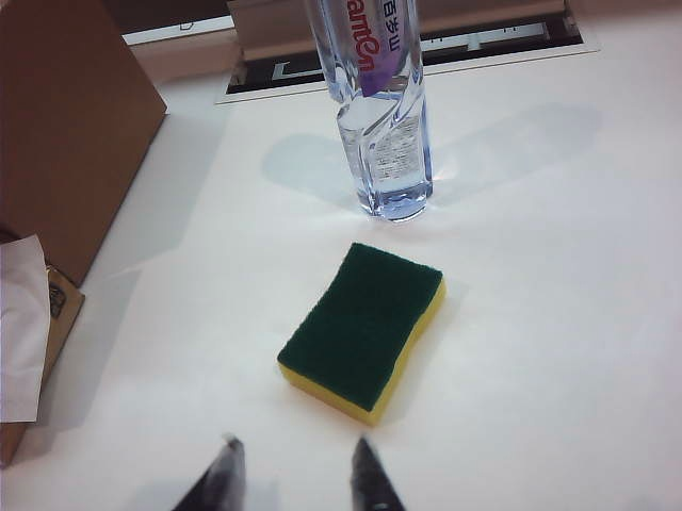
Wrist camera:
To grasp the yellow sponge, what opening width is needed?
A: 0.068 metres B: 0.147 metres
A

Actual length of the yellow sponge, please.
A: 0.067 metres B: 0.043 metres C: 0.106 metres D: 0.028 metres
C

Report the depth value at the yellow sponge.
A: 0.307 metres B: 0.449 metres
A

